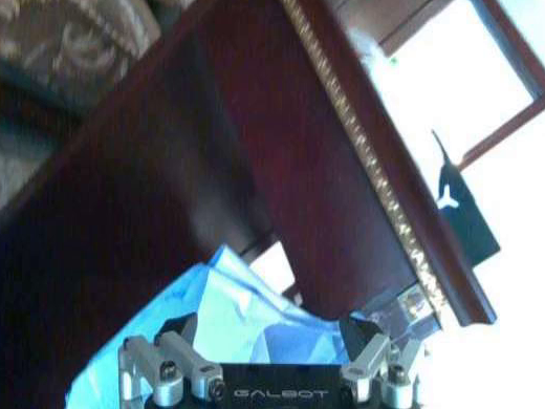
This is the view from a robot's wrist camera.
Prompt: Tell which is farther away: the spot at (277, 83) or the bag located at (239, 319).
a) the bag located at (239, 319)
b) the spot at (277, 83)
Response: b

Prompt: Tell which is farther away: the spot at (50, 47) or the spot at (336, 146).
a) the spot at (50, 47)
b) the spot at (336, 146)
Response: a

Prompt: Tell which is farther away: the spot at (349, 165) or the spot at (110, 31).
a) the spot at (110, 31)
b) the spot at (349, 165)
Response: a

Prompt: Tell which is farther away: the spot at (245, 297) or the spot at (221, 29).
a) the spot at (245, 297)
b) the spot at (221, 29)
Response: b

